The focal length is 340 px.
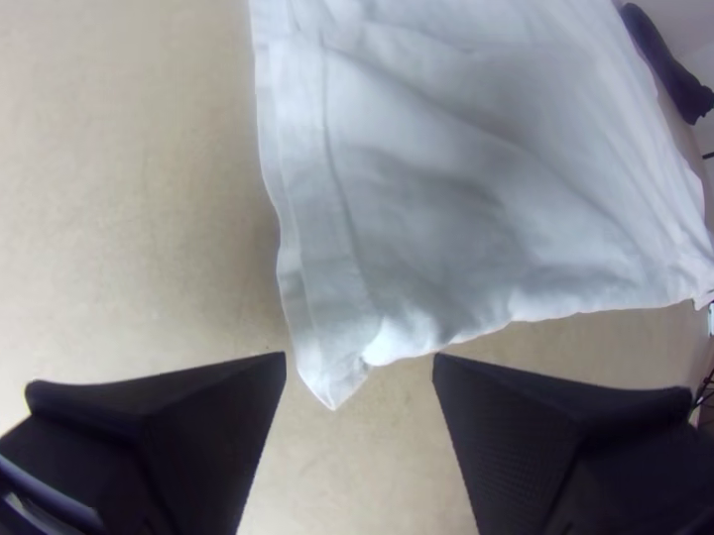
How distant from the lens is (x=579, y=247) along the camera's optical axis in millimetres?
176

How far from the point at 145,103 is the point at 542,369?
9.58 inches

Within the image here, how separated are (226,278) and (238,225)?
2.1cm

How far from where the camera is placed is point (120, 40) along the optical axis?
4.47 inches

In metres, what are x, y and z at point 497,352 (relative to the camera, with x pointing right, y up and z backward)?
(0.070, -0.042, -0.156)

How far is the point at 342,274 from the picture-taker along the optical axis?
13.4cm

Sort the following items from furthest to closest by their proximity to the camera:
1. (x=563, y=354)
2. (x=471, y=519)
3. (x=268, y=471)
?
1. (x=563, y=354)
2. (x=471, y=519)
3. (x=268, y=471)

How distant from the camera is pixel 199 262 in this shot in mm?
119

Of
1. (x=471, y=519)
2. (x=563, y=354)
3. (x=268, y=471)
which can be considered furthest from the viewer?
(x=563, y=354)

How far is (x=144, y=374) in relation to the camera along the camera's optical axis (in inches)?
4.25

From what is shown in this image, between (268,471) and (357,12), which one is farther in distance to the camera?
(357,12)

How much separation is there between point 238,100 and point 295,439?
144 millimetres

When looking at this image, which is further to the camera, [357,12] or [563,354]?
[563,354]

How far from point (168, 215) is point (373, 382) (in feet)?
0.35

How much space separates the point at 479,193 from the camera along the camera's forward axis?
0.16 meters

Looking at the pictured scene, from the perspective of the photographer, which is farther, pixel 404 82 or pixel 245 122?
pixel 404 82

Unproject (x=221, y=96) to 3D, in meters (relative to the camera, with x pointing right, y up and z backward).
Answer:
(-0.059, 0.075, -0.128)

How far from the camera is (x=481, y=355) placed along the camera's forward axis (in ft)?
0.50

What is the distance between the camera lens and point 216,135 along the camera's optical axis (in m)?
0.13

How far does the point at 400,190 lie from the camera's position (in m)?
0.14

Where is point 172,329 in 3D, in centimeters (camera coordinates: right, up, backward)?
(-6.9, -2.3, -11.3)

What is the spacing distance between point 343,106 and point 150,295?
114mm

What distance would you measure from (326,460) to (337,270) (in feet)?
0.26
